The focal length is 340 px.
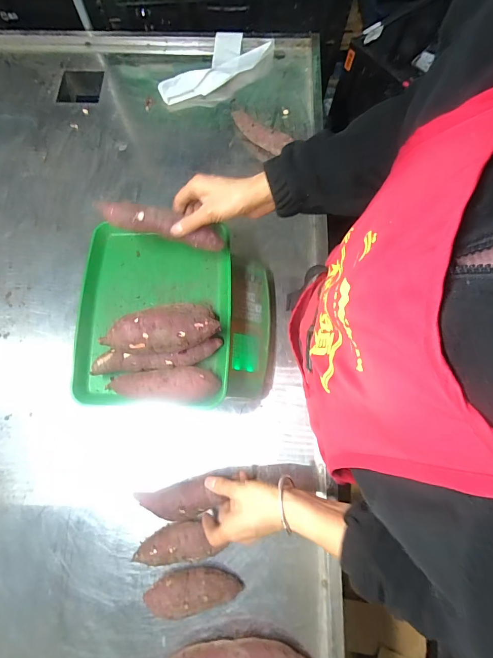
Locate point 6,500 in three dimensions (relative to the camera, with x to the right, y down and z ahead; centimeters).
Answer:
(-37.6, 26.5, 53.2)

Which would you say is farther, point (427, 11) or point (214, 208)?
point (427, 11)

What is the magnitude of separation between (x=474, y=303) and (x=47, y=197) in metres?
0.75

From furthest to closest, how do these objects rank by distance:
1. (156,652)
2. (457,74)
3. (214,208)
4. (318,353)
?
(156,652)
(214,208)
(318,353)
(457,74)

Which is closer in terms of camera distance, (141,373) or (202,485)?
(141,373)

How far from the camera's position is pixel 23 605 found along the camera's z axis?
1.649 feet

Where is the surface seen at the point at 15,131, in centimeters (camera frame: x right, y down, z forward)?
(-50.5, -43.3, 69.7)

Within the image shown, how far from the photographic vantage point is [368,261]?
243 millimetres

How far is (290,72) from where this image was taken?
0.75 m

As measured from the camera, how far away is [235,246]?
663 millimetres

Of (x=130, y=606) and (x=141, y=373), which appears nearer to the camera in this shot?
(x=141, y=373)

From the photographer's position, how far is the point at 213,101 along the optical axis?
0.76m

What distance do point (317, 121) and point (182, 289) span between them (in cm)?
50.2

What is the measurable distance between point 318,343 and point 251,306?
0.730 feet

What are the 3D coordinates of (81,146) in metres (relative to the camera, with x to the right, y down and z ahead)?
(-0.355, -0.394, 0.694)

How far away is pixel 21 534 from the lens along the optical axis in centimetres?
52.3

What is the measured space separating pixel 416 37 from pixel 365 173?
38.39 inches

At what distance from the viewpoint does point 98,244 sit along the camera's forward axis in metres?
0.52

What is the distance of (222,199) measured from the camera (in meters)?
0.43

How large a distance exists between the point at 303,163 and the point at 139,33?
68.9cm

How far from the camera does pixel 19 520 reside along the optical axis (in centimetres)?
52.8

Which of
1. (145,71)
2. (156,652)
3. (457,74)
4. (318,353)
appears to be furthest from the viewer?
(145,71)

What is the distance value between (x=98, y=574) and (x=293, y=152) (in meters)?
0.65
